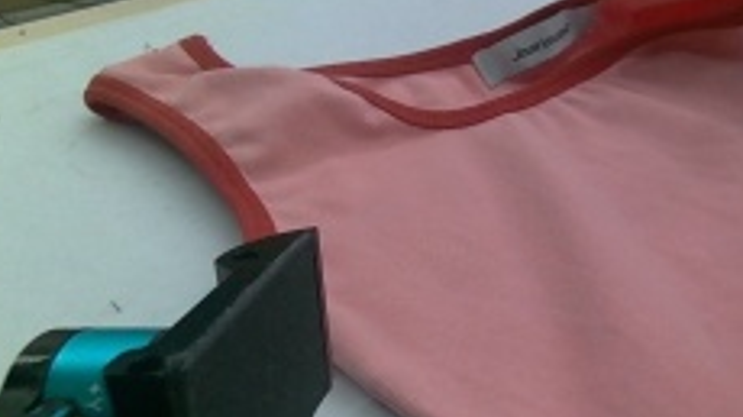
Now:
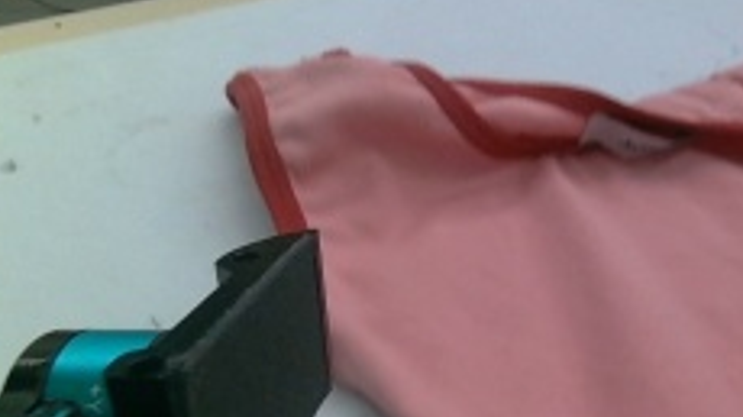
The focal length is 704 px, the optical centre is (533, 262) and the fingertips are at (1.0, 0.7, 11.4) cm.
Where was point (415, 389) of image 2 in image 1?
[378, 351]
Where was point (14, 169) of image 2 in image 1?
out of view
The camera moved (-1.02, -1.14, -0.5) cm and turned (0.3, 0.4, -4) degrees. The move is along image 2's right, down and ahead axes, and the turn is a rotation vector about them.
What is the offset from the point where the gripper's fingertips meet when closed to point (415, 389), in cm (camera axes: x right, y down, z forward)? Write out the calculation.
Match in image 1: (378, 351)
Lens distortion: small
Without the rotation = (378, 351) rotated by (-0.3, -0.4, 4) degrees = (367, 344)
Parallax in x = 367 − 415 = -48 px
Pixels from centre = 367 − 533 = -166 px
Depth = (focal length × move right − pixels from centre × move ahead) / parallax = (704 × (-1.02) − (-166) × (-0.5)) / (-48) = (-718.08 − 83) / (-48) = -801.08 / (-48) = 16.7 cm
Right of the camera = (x − centre x) × depth / focal length = (415 − 533) × 16.7 / 704 = -2.8 cm
Down from the camera = (y − centre y) × depth / focal length = (389 − 262) × 16.7 / 704 = 3.0 cm
From the fingertips = (right, down, depth) − fingertips = (-2.8, 3.0, 16.7) − (1.0, 0.7, 11.4) = (-3.8, 2.3, 5.3) cm
Would the fingertips close on that exact spot? no
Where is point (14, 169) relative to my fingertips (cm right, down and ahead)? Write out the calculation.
Match in image 1: out of view, so can't triangulate
Depth ≈ 23.1 cm
Right of the camera ≈ -17.2 cm
Down from the camera ≈ -3.1 cm
From the fingertips = (right, down, depth) − fingertips = (-17.2, -3.1, 23.1) − (1.0, 0.7, 11.4) = (-18.2, -3.8, 11.7) cm
Would the fingertips close on that exact spot? no
